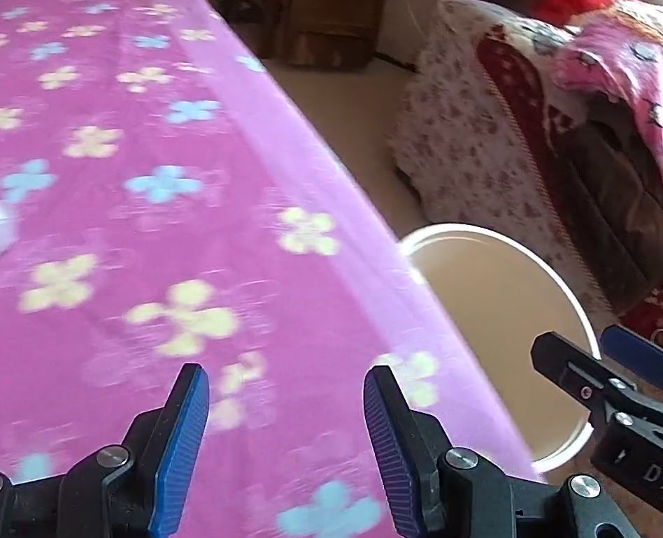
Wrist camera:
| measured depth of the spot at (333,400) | 19.7 cm |
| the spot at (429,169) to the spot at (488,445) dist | 83.2 cm |
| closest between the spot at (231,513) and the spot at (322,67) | the spot at (231,513) |
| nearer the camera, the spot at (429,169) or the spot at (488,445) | the spot at (488,445) |
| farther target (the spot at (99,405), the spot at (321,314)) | the spot at (321,314) |
